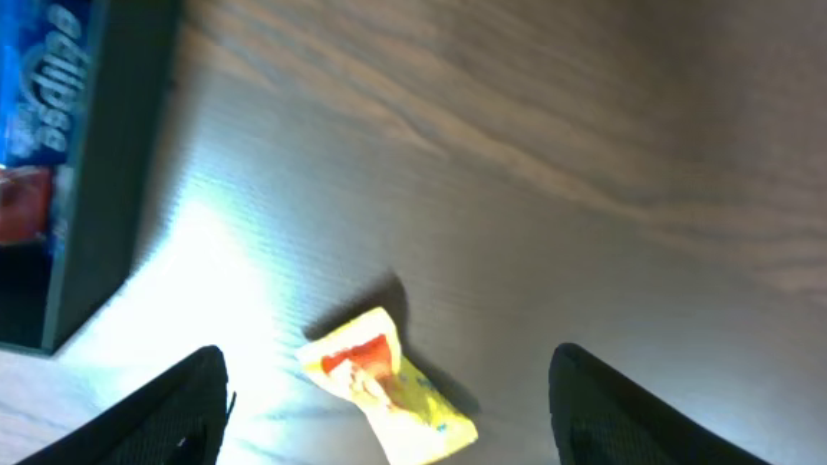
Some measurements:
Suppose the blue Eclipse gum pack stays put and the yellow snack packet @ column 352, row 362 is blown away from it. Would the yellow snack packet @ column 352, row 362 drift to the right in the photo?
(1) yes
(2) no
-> (1)
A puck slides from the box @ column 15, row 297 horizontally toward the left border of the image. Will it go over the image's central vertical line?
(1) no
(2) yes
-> (1)
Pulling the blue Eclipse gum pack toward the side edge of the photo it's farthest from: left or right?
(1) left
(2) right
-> (2)
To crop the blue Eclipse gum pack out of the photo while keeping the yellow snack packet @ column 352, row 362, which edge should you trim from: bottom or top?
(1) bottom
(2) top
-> (2)
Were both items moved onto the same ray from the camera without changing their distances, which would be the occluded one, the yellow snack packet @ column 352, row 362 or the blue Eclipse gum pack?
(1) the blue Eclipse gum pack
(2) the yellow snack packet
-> (2)
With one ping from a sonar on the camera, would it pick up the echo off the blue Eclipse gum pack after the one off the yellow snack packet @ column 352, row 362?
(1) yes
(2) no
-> (2)
